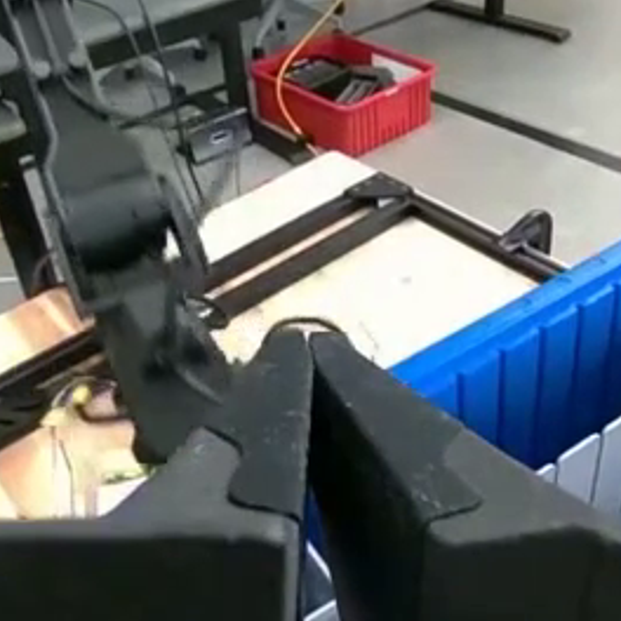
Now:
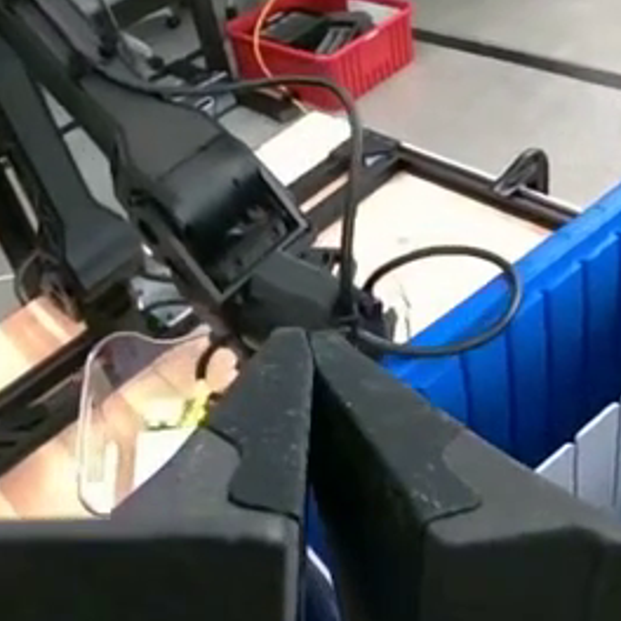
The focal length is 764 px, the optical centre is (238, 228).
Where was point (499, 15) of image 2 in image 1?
[518, 89]
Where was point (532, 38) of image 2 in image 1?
[547, 116]
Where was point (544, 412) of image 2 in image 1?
[528, 445]
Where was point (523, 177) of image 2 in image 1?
[527, 235]
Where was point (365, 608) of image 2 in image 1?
on the gripper
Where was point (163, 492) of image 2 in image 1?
on the gripper
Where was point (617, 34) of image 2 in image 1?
out of view
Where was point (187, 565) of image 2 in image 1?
on the gripper
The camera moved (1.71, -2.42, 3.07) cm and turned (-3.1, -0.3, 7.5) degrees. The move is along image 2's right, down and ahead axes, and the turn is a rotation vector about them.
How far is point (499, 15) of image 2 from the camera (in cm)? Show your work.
Match in image 1: (518, 89)
Lens distortion: small
Without the rotation = (518, 89) rotated by (3.1, 0.3, -7.5) degrees = (503, 9)
Parallax in y = 9 - 15 = -6 px, too small to triangulate
Depth by eye ≈ 272.5 cm
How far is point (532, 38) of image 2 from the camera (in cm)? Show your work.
Match in image 1: (547, 116)
Lens distortion: small
Without the rotation = (547, 116) rotated by (3.1, 0.3, -7.5) degrees = (535, 33)
Parallax in y = 33 - 38 = -5 px, too small to triangulate
Depth by eye ≈ 255.4 cm
